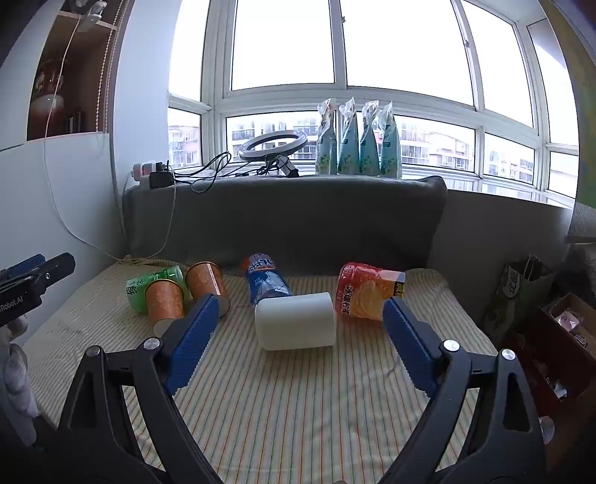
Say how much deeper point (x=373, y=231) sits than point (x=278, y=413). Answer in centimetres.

29.1cm

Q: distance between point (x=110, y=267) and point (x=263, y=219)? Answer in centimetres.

47.0cm

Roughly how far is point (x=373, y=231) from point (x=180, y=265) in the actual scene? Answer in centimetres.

46.7cm

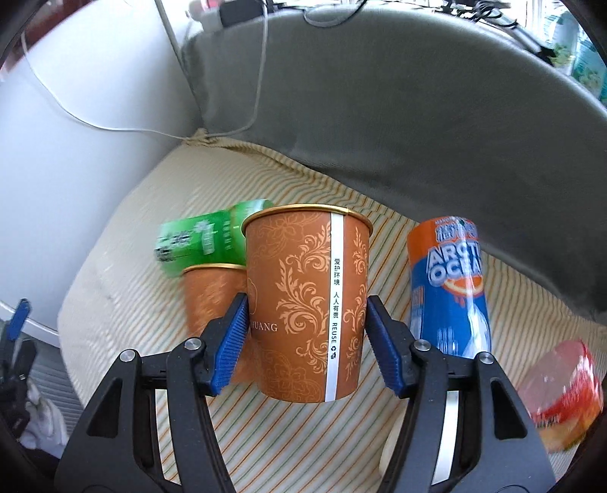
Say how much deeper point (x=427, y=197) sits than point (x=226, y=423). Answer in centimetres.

9.0cm

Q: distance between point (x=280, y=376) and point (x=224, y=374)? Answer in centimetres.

2.8cm

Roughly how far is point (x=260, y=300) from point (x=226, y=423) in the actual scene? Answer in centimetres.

15.3cm

